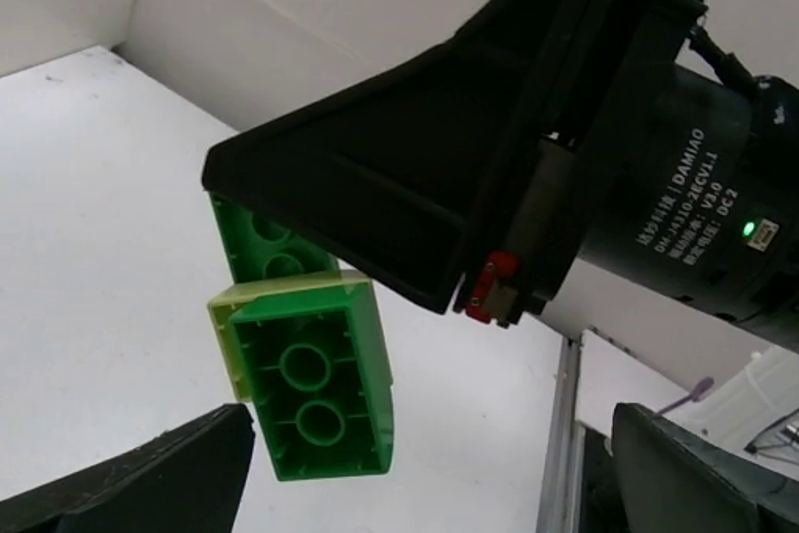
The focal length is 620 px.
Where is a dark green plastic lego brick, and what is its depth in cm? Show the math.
Position in the image: (312, 351)
Edges: (299, 292), (337, 475)
Size in pixels = √((337 - 299)² + (475 - 292)²) = 187 px
True size ≈ 5.0 cm
Depth = focal length · true size / size in pixels = 620 · 5.0 / 187 = 16.6 cm
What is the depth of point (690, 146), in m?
0.143
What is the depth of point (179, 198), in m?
0.650
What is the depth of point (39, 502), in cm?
8.9
